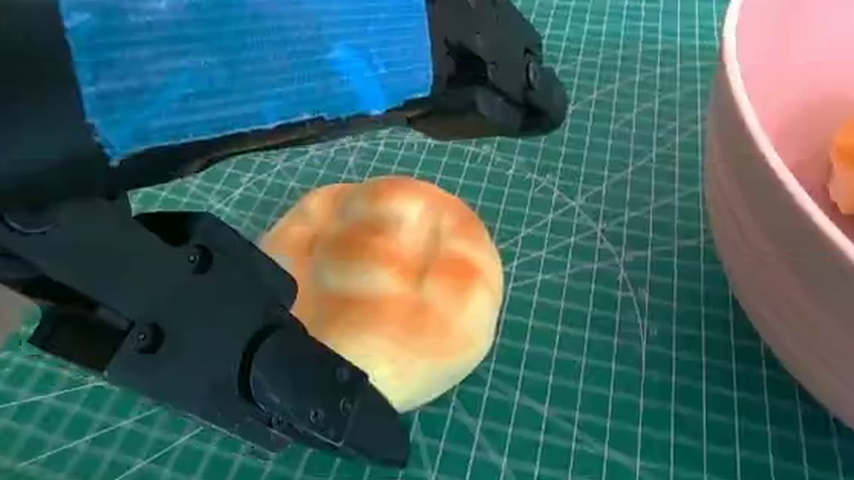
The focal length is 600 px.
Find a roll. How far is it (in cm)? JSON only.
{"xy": [394, 283], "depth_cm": 16.7}
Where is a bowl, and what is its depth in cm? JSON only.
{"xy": [807, 271], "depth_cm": 11.8}
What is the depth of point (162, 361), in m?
0.078
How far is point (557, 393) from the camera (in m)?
0.190
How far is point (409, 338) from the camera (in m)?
0.162
